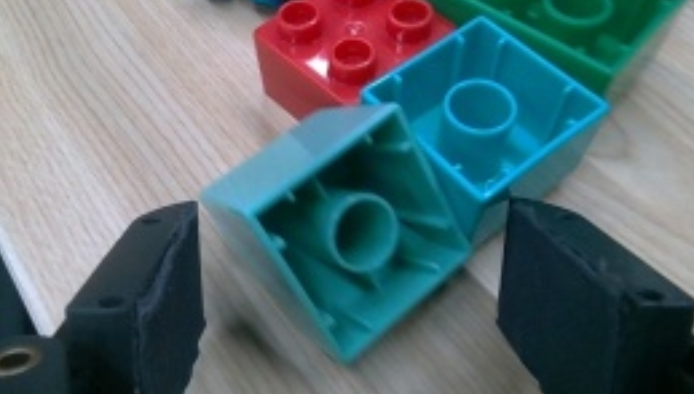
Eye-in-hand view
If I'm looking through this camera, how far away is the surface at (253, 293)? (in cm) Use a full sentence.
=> The distance from the camera to the surface at (253, 293) is 11cm.
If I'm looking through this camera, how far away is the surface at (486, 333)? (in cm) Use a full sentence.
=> The distance from the camera to the surface at (486, 333) is 11cm.
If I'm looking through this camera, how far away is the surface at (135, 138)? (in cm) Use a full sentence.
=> The distance from the camera to the surface at (135, 138) is 13cm.
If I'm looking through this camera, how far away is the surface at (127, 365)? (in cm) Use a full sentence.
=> The distance from the camera to the surface at (127, 365) is 6cm.
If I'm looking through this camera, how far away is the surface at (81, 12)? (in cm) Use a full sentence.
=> The distance from the camera to the surface at (81, 12) is 16cm.
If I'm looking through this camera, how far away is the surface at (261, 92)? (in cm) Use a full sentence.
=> The distance from the camera to the surface at (261, 92) is 14cm.
